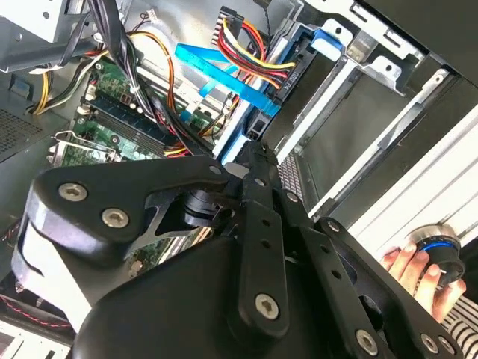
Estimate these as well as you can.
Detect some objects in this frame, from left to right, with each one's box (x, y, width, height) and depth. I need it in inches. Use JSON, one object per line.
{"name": "green circuit board", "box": [61, 117, 99, 49], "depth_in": 13.8}
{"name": "green circuit board", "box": [90, 60, 122, 69], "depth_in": 12.7}
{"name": "green circuit board", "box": [132, 238, 41, 36], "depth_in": 17.3}
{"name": "blue plastic strap", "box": [175, 43, 105, 74], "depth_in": 6.8}

